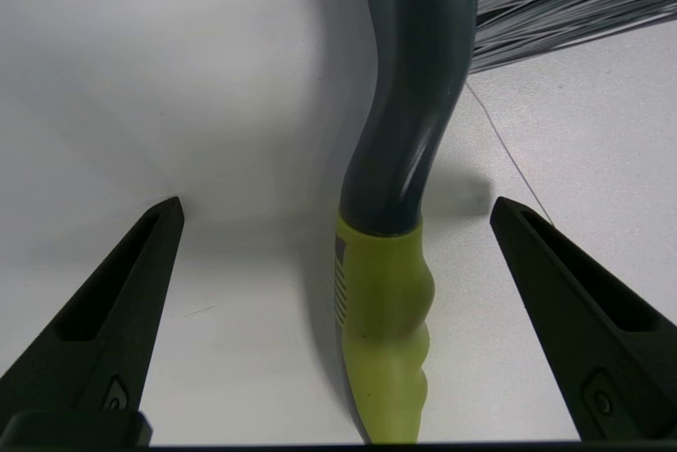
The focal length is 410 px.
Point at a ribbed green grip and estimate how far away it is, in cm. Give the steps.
Pixel: (384, 331)
Opposite edges: (339, 329), (427, 329)
Size in the image = 427 - 339 = 88 px
True size: about 2.7 cm
Distance = focal length * true size / size in the image = 410 * 2.7 / 88 = 12.6 cm
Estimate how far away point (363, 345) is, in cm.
11.9
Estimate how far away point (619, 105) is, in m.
0.12
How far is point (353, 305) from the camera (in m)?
0.11
